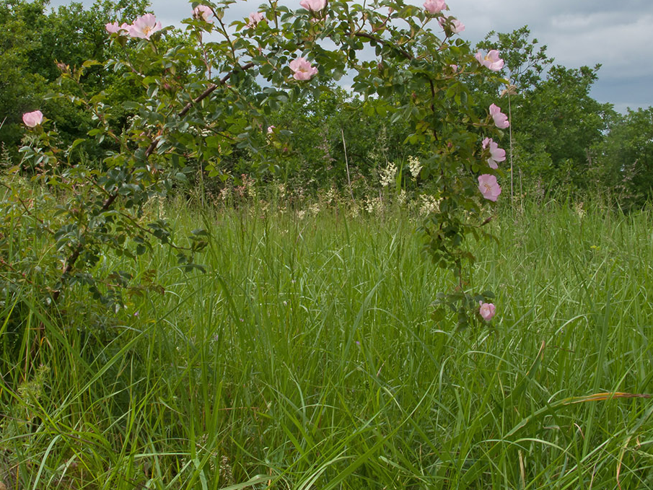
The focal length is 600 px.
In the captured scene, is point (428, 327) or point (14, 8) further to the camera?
point (14, 8)

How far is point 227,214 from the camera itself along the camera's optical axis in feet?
10.7

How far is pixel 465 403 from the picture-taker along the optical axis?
70.3 inches

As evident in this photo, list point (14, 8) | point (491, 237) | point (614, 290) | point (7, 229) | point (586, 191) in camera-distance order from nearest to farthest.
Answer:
point (491, 237) → point (7, 229) → point (614, 290) → point (586, 191) → point (14, 8)

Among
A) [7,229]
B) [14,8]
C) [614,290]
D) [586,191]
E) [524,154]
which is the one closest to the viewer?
[7,229]

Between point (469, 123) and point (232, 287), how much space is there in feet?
3.35

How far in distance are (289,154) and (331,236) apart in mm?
1568

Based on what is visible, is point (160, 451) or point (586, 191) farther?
point (586, 191)

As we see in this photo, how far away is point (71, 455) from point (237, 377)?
0.50 metres

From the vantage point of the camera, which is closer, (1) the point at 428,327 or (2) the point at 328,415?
(2) the point at 328,415

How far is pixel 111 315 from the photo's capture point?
1912 mm

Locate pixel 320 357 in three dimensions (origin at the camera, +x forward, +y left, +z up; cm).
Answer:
(193, 2, -35)

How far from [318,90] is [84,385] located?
114 cm

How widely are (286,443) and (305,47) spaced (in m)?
1.08

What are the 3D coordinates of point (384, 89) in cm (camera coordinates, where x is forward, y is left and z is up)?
(168, -16, 44)

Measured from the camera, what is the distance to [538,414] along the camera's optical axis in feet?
5.27

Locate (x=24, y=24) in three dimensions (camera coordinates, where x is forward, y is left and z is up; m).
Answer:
(15.88, 8.45, 6.16)

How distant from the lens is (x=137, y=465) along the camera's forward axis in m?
1.57

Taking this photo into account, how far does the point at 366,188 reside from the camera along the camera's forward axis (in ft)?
15.1

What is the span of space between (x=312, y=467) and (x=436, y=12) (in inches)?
47.9

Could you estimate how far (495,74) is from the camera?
1749 millimetres

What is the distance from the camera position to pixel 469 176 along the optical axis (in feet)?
5.46

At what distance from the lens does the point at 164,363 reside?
1.92 m
